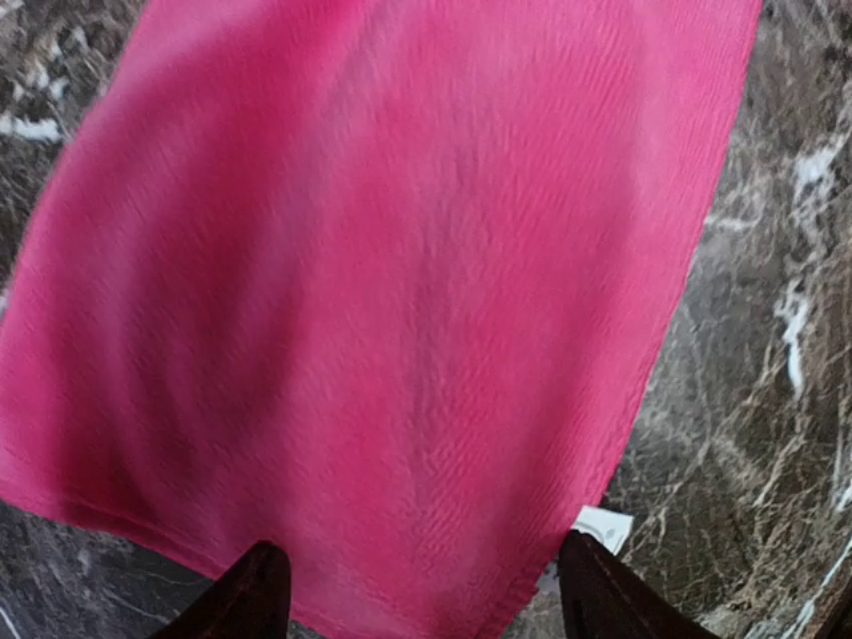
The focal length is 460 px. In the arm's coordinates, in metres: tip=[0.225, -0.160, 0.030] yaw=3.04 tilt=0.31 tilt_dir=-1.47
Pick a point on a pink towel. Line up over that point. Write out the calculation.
Pink towel: pixel (353, 266)
Going straight down, the gripper lands at: (427, 541)
Offset right in the picture ≈ -0.015 m
Offset up in the picture ≈ 0.065 m
Picture right, in the arm's axes = (cos(yaw), sin(yaw)) = (cos(3.04), sin(3.04)) = (-0.995, 0.101)
Picture up, in the arm's axes = (-sin(yaw), cos(yaw)) = (-0.101, -0.995)
Move = offset right × picture right + offset up × picture up = -0.015 × (-0.995, 0.101) + 0.065 × (-0.101, -0.995) = (0.008, -0.066) m
New position = tip + move = (0.225, -0.160) + (0.008, -0.066) = (0.233, -0.226) m
Distance to move = √(0.008² + (-0.066)²) = 0.066 m
Lined up already (within 0.02 m)? 0.066 ≥ 0.02, so no
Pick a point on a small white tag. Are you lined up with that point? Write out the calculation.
Small white tag: pixel (610, 526)
Going straight down, the gripper lands at: (427, 541)
Offset right in the picture ≈ 0.047 m
Offset up in the picture ≈ -0.001 m
Picture right, in the arm's axes = (cos(yaw), sin(yaw)) = (cos(3.04), sin(3.04)) = (-0.995, 0.101)
Picture up, in the arm's axes = (-sin(yaw), cos(yaw)) = (-0.101, -0.995)
Move = offset right × picture right + offset up × picture up = 0.047 × (-0.995, 0.101) + (-0.001) × (-0.101, -0.995) = (-0.047, 0.006) m
New position = tip + move = (0.225, -0.160) + (-0.047, 0.006) = (0.178, -0.154) m
Distance to move = √((-0.047)² + 0.006²) = 0.047 m
Lined up (within 0.02 m)? 0.047 ≥ 0.02, so no
